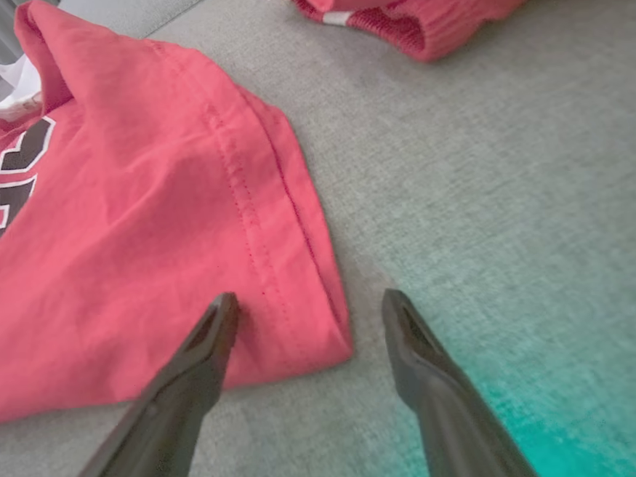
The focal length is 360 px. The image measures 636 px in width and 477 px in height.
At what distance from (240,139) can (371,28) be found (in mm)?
74

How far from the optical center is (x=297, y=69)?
0.553 ft

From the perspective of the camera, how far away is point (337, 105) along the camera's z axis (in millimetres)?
144

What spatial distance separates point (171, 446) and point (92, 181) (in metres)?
0.130

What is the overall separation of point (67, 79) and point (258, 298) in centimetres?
15.5

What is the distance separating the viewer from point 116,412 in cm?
10.3

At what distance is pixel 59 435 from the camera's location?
10.4 cm

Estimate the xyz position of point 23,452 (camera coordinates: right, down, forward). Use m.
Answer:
(-0.097, 0.070, 0.105)

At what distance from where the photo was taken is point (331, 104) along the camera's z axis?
0.146 meters

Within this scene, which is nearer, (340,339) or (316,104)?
(340,339)

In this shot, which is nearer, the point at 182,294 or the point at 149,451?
the point at 149,451

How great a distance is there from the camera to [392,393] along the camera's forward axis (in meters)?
0.085

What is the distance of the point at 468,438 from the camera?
0.060m

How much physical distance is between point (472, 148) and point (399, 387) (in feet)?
0.248

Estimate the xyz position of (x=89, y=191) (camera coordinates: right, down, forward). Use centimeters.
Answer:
(-9.7, -2.0, 15.0)

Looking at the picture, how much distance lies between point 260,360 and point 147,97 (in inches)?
4.95

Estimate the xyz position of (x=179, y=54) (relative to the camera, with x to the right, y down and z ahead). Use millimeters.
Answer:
(-67, -89, 178)

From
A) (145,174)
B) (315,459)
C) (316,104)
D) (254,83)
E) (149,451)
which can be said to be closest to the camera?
(149,451)

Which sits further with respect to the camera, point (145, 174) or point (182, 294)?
point (145, 174)

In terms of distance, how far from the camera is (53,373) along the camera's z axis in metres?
0.099

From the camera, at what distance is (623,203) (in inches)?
3.60

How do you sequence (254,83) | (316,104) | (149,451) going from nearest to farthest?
(149,451)
(316,104)
(254,83)

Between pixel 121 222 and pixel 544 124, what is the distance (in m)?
0.134
